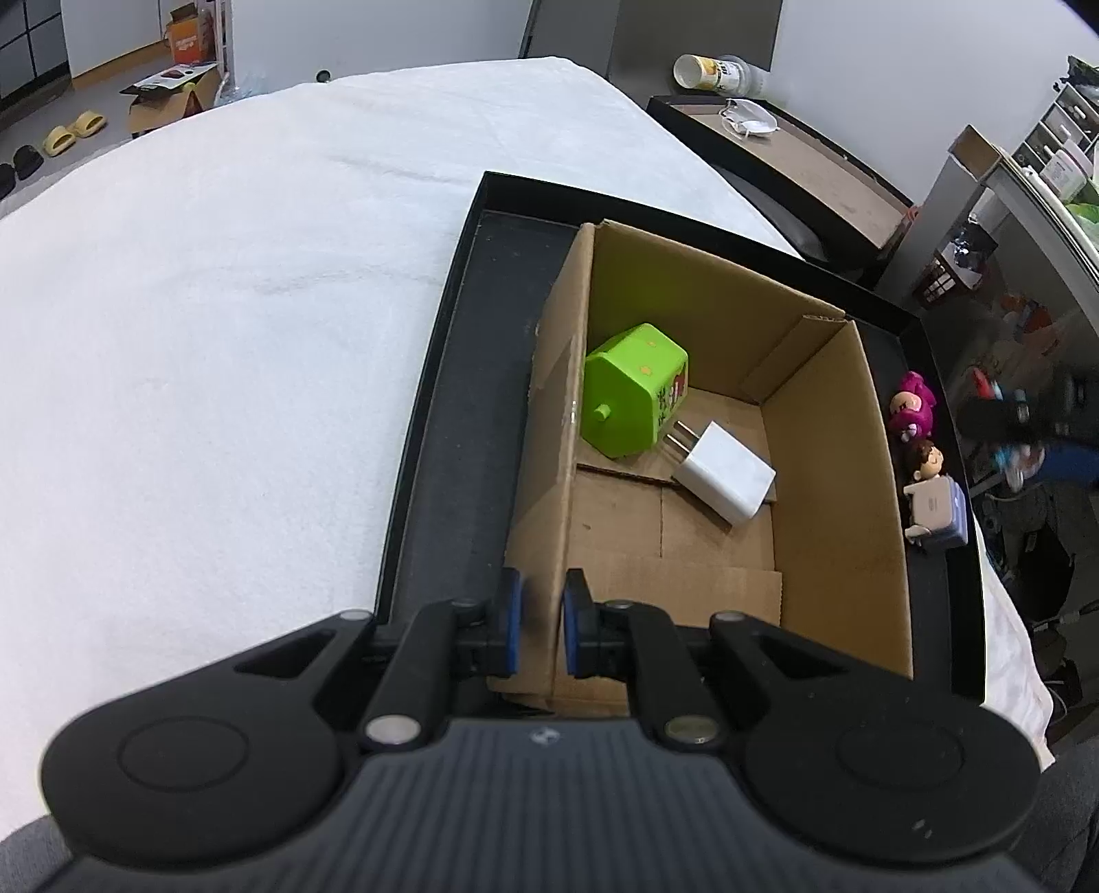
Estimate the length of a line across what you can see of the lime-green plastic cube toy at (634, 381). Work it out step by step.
Actual size ≈ 6.3 cm
Edges: (631, 456), (637, 326)
Size in pixels = sqrt((637 - 631)^2 + (456 - 326)^2) = 130 px
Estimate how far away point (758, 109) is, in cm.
59.8
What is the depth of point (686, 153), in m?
0.460
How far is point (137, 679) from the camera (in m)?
0.163
